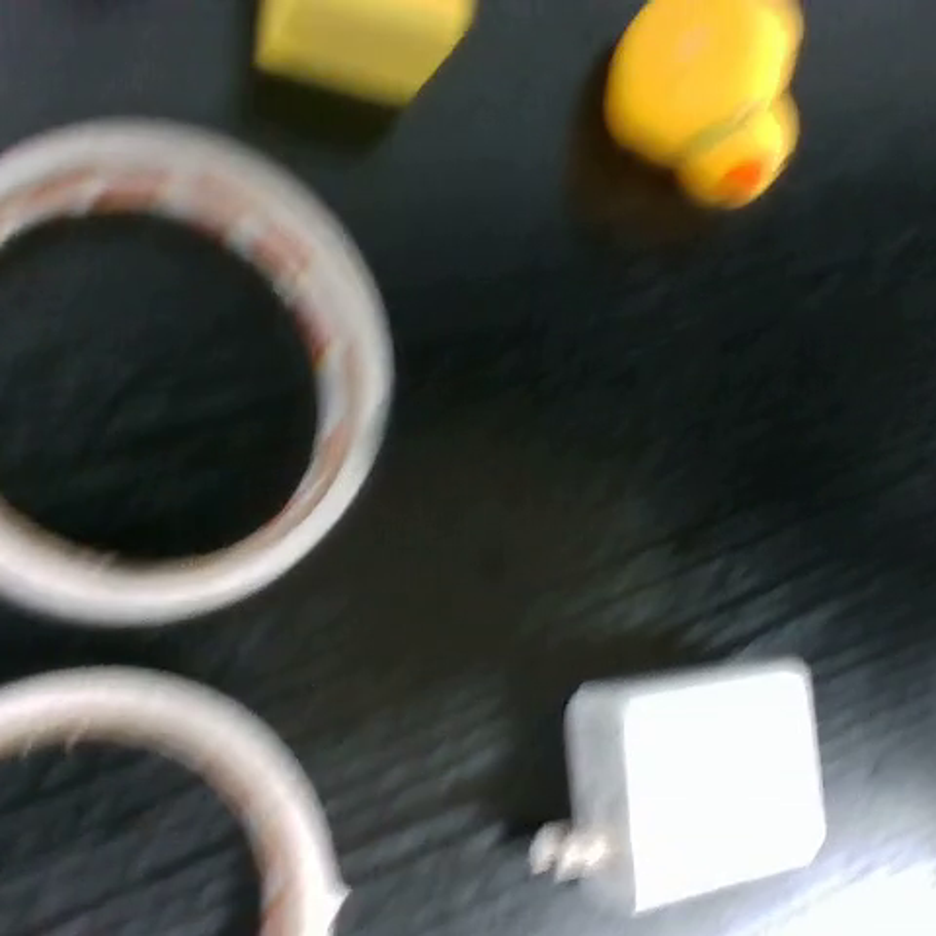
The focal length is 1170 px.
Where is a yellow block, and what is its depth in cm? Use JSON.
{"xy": [361, 38], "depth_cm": 27.5}
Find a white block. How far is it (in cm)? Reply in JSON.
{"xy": [691, 782], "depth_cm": 27.8}
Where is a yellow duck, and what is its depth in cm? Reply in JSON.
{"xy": [702, 88], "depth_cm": 30.5}
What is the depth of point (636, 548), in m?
0.318
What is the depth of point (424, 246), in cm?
30.2
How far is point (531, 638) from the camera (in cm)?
29.9
